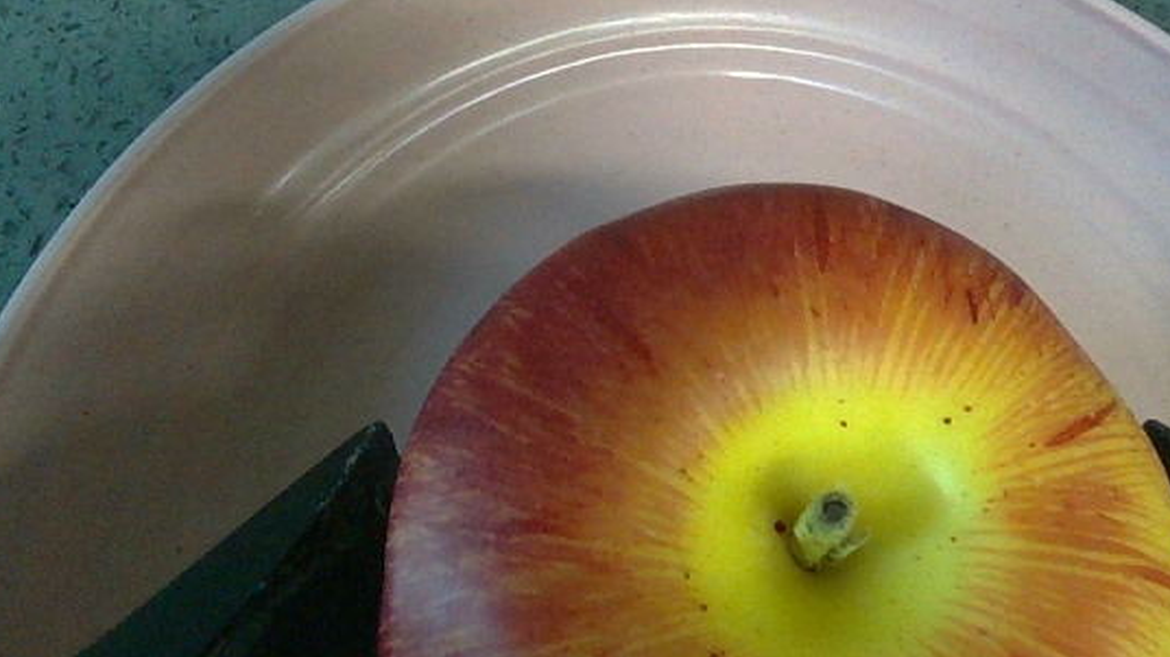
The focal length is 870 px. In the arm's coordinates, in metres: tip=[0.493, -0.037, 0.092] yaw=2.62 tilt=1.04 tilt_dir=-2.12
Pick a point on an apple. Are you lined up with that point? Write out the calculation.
Apple: at (771, 481)
Where the gripper would land, going straight down: (747, 436)
Offset right in the image ≈ -0.003 m
Offset up in the image ≈ -0.013 m
Image right, in the arm's axes = (cos(yaw), sin(yaw)) = (cos(2.62), sin(2.62)) = (-0.867, 0.498)
Image up, in the arm's axes = (-sin(yaw), cos(yaw)) = (-0.498, -0.867)
Move = offset right · image right + offset up · image up = -0.003 · (-0.867, 0.498) + (-0.013) · (-0.498, -0.867) = (0.009, 0.010) m
Target = tip + move = (0.493, -0.037) + (0.009, 0.010) = (0.502, -0.027) m
Distance to move = √(0.009² + 0.010²) = 0.013 m
Lined up (within 0.02 m)? 0.013 < 0.02, so yes
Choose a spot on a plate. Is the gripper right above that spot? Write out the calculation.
Plate: at (263, 289)
Where the gripper would land, going straight down: (747, 436)
Offset right in the image ≈ -0.068 m
Offset up in the image ≈ 0.026 m
Image right, in the arm's axes = (cos(yaw), sin(yaw)) = (cos(2.62), sin(2.62)) = (-0.867, 0.498)
Image up, in the arm's axes = (-sin(yaw), cos(yaw)) = (-0.498, -0.867)
Move = offset right · image right + offset up · image up = -0.068 · (-0.867, 0.498) + 0.026 · (-0.498, -0.867) = (0.046, -0.056) m
Target = tip + move = (0.493, -0.037) + (0.046, -0.056) = (0.539, -0.093) m
Distance to move = √(0.046² + (-0.056)²) = 0.072 m
Lined up (within 0.02 m)? 0.072 ≥ 0.02, so no
